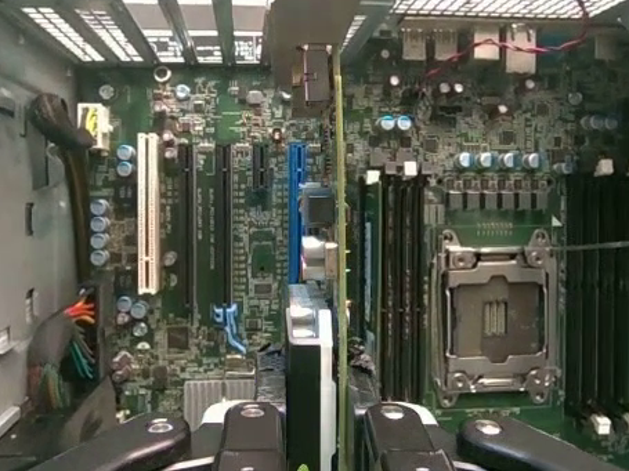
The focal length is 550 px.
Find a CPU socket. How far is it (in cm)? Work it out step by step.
Position in the image: (498, 293)
Opposite edges: (494, 248), (497, 392)
Size in pixels = sqrt((497 - 494)^2 + (392 - 248)^2) = 144 px
Actual size: about 8.3 cm
Distance = focal length * actual size / size in pixels = 550 * 8.3 / 144 = 31.7 cm
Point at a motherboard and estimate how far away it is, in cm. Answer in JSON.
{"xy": [473, 156], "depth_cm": 31.3}
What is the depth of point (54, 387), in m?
0.23
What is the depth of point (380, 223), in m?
0.28
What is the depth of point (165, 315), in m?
0.30
